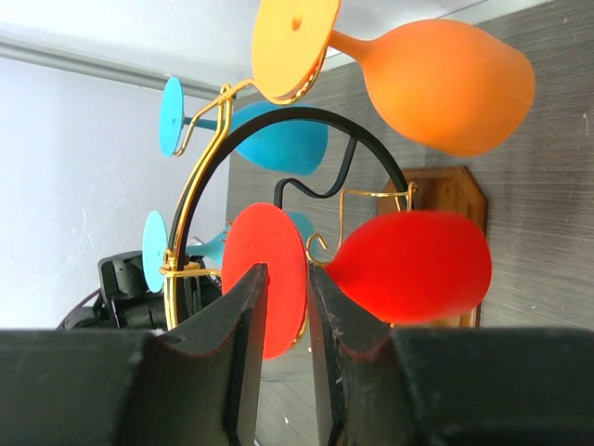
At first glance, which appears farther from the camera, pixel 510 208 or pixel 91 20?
pixel 91 20

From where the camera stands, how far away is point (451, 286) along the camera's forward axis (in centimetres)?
22.1

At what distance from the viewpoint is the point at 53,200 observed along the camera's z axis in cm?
72.9

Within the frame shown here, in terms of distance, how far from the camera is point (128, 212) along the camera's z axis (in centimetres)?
81.4

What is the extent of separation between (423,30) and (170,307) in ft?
0.760

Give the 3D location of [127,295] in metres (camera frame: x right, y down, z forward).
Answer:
(-0.243, 0.102, 0.537)

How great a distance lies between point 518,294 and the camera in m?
0.330

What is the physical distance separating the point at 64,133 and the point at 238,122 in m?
0.611

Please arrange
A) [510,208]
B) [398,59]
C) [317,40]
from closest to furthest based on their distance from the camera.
[317,40]
[398,59]
[510,208]

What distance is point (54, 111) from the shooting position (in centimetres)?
70.4

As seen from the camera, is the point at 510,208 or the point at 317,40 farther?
the point at 510,208

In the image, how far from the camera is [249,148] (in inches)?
14.79

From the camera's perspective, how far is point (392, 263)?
0.682 feet

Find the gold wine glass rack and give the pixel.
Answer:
[190,200]

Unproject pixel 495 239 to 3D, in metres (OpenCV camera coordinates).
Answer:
(0.195, 0.012, 0.348)

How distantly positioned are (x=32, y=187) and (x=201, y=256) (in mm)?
549

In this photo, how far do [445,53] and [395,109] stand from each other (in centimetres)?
3.7

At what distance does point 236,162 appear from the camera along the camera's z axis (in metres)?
0.832

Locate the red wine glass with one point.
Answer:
(408, 265)
